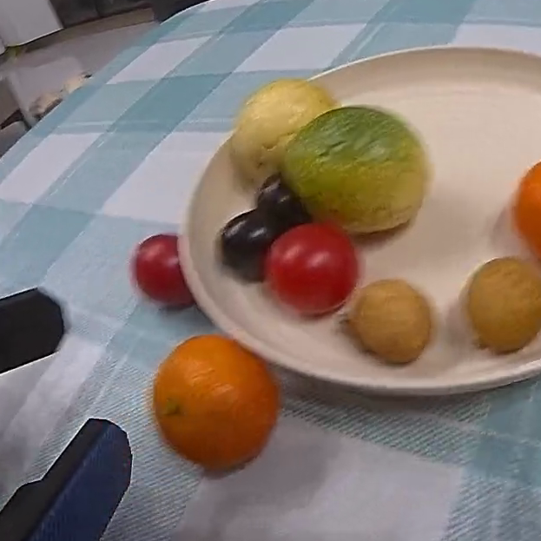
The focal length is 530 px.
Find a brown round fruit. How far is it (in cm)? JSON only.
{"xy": [505, 294], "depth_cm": 14.7}
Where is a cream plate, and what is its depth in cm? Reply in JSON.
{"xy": [486, 114], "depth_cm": 24.3}
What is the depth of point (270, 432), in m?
0.152
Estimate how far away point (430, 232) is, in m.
0.204
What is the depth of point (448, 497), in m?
0.140
